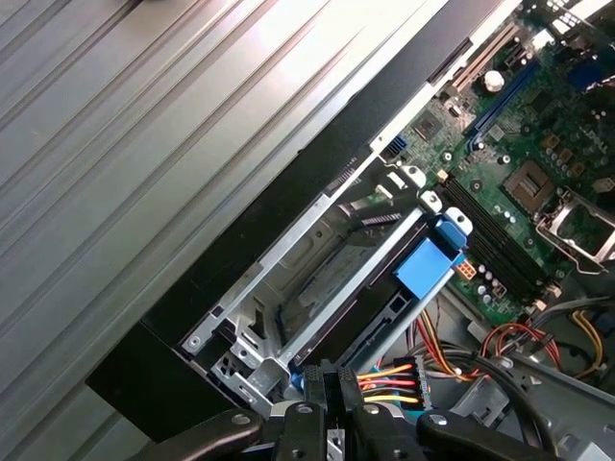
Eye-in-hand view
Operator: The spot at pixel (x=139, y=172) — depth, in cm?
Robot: 33.2 cm
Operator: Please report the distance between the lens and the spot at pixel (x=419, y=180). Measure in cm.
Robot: 19.5 cm
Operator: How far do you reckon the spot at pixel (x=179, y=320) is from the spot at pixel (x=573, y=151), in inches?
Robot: 15.3 in
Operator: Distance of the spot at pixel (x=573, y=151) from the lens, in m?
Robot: 0.364 m
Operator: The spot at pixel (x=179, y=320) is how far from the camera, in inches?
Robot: 6.5 in
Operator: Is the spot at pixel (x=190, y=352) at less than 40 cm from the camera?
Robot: yes
